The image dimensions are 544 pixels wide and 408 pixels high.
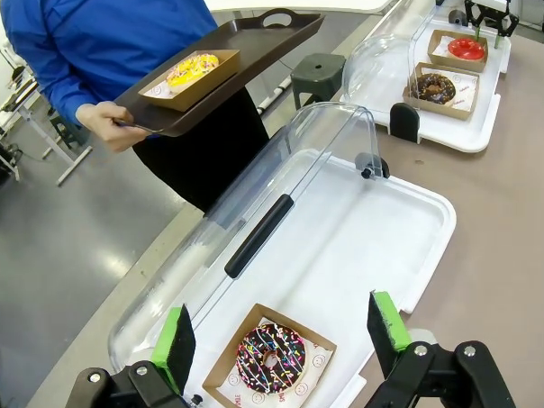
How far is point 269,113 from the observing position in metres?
2.150

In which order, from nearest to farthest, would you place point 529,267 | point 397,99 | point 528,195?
point 529,267 → point 528,195 → point 397,99

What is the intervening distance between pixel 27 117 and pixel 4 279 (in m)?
1.475

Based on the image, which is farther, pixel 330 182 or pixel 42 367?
pixel 42 367

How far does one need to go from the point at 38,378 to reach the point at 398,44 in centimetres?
247.0

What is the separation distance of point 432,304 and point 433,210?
0.141 m

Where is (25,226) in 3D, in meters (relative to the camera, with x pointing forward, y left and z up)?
(2.481, 2.347, -0.209)

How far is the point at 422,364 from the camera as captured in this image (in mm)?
82

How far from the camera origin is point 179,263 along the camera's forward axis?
0.336 m

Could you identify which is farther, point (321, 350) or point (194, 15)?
point (194, 15)

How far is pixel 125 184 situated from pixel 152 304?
7.231 feet

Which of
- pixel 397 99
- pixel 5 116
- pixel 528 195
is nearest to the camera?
pixel 528 195

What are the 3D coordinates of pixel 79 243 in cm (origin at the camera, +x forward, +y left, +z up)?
(208.3, 140.1, -28.7)

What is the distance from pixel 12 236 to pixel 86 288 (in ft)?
5.085

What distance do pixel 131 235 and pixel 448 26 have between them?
1.998 metres

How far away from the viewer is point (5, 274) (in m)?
2.201

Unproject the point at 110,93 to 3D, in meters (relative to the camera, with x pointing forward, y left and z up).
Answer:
(0.599, 0.337, 0.233)

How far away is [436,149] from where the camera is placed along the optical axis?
51.8 cm

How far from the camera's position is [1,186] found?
3286mm

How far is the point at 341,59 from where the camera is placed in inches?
63.53

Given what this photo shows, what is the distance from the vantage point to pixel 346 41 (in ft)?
7.392

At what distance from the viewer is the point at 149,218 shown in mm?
1998

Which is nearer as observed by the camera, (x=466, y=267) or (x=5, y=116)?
(x=466, y=267)
